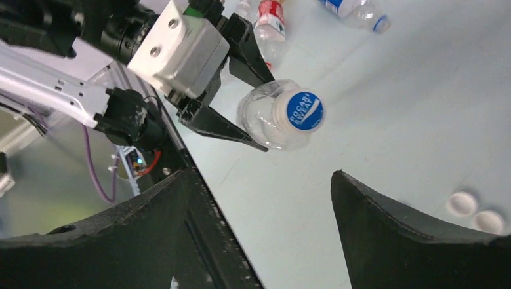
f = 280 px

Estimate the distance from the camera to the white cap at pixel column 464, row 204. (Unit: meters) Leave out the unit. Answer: 0.373
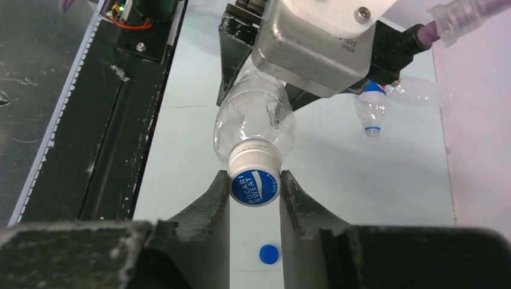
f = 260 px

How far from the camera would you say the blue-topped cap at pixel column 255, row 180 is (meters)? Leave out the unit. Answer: 0.131
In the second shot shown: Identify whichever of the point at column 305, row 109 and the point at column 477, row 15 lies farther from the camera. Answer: point at column 305, row 109
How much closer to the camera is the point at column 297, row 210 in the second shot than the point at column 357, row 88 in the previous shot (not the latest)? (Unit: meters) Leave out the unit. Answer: 0.408
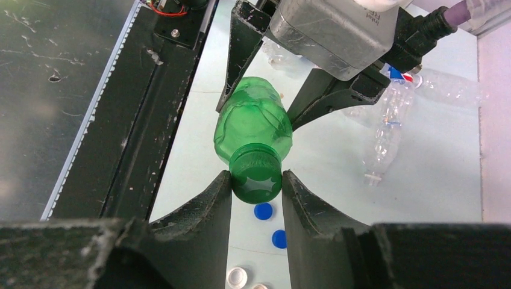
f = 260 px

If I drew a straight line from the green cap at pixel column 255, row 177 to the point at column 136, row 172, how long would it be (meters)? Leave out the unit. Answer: 0.318
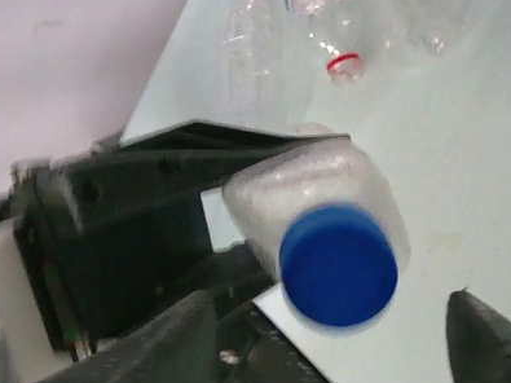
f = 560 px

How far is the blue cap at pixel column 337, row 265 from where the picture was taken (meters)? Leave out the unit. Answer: 0.135
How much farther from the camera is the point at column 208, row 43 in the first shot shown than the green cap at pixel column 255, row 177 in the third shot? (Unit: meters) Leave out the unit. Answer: 0.023
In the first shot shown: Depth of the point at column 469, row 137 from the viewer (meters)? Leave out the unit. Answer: 0.407
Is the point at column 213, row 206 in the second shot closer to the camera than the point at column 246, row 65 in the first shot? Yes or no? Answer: Yes.
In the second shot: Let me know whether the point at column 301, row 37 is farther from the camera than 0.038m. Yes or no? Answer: Yes.
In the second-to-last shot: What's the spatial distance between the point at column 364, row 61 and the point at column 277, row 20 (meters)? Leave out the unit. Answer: 0.036
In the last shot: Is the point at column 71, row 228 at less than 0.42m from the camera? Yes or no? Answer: Yes.
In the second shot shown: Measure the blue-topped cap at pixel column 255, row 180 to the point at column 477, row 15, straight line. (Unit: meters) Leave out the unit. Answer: 0.106
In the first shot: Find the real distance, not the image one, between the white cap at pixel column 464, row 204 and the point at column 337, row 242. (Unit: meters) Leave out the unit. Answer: 0.178
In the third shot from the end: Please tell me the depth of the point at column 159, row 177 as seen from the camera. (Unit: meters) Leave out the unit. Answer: 0.395
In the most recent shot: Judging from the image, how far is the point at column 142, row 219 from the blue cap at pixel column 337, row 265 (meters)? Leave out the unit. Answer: 0.120
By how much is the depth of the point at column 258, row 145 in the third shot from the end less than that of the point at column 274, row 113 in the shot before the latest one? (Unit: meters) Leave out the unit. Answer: 0.046
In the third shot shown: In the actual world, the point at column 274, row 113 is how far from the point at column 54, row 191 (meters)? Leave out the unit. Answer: 0.353
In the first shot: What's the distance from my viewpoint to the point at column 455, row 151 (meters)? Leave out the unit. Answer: 0.407
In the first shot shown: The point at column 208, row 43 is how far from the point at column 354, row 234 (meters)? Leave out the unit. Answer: 0.126
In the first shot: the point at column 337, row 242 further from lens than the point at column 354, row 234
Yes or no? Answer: Yes.
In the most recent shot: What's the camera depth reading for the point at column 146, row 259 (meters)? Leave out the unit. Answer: 0.233
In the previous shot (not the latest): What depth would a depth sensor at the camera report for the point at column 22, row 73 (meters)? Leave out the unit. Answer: 0.377
